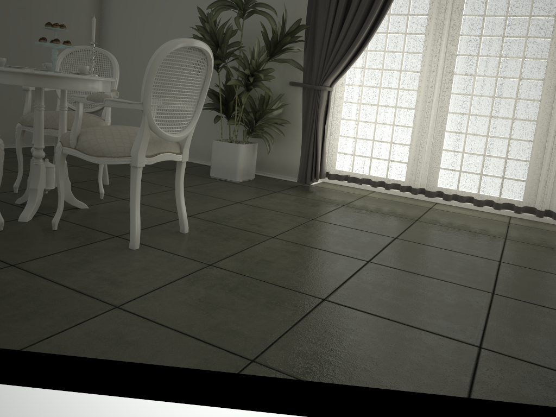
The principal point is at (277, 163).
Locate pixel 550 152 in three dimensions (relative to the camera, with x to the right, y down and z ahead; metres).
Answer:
(2.07, -0.08, 3.64)

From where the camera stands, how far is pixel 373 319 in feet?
6.15

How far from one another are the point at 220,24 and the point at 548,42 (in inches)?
120

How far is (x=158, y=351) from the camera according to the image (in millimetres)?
1501

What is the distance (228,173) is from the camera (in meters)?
4.43

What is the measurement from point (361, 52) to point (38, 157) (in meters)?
2.67

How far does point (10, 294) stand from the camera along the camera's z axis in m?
1.79

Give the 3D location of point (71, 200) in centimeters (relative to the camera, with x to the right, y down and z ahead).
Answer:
(-128, 23, 297)

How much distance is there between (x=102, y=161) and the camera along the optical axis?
2.37m

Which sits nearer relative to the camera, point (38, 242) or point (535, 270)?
point (38, 242)

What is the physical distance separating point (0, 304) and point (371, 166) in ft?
10.7

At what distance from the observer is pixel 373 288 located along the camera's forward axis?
220 centimetres

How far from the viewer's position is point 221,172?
4465 mm

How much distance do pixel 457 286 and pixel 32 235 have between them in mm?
2136

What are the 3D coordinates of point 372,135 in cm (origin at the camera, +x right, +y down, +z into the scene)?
(85, -25, 434)

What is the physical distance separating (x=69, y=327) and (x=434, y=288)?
62.3 inches

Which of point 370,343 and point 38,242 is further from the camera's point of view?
point 38,242

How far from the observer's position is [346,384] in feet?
4.68

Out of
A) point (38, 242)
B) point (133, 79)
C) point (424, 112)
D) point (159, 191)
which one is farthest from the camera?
point (133, 79)

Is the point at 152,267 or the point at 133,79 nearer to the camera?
the point at 152,267

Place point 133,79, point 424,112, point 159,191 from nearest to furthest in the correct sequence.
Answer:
1. point 159,191
2. point 424,112
3. point 133,79

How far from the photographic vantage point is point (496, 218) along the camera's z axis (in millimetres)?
3995

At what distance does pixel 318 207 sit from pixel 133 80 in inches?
122
